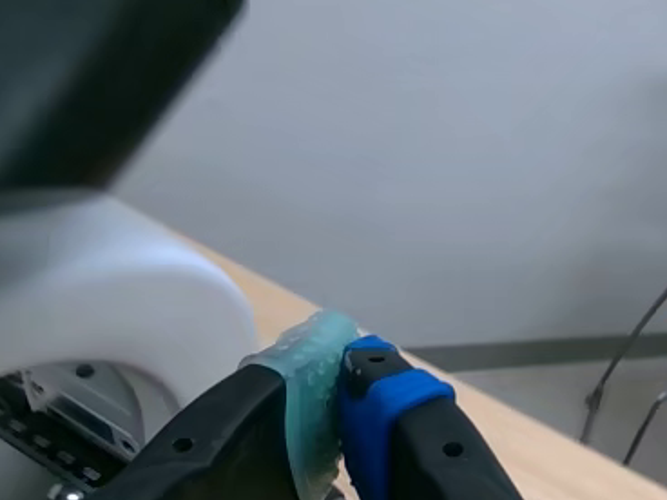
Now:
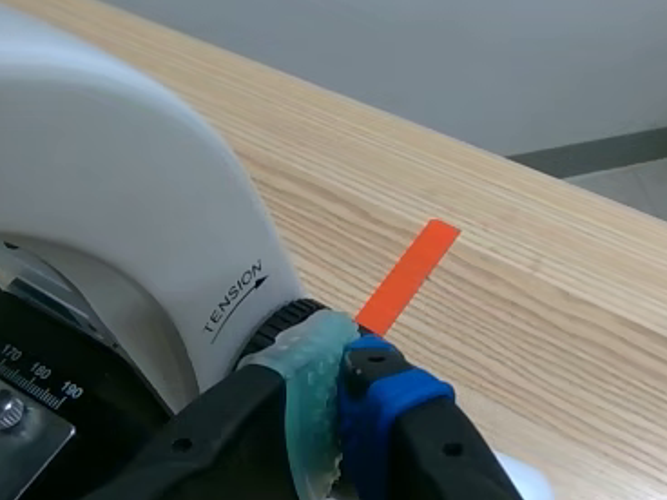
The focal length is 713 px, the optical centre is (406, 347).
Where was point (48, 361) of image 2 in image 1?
[96, 467]
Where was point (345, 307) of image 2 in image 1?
hidden
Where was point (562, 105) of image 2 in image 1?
[438, 311]
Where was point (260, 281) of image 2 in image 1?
hidden
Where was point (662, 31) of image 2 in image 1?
[525, 262]
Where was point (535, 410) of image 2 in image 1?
out of view
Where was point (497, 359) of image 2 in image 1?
out of view
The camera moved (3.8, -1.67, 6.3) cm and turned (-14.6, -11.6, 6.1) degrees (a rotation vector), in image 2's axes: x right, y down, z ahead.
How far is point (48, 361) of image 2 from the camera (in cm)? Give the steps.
Match in image 1: (96, 467)
Lens distortion: small
With the camera's turn undone = (96, 467) rotated by (14.6, 11.6, -6.1) degrees = (263, 305)
Disparity in x = 263 − 48 = 215 px
Pixels from centre = 263 − 406 = -143 px
Depth = (focal length × move right − pixels from centre × move ahead) ÷ disparity = (713 × 3.8 − (-143) × 6.3) ÷ 215 = (2709.4 − (-900.9)) ÷ 215 = 3610.3 ÷ 215 = 16.8 cm
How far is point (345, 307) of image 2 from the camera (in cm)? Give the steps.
Match in image 1: hidden, so can't triangulate
Depth by eye ≈ 39.4 cm
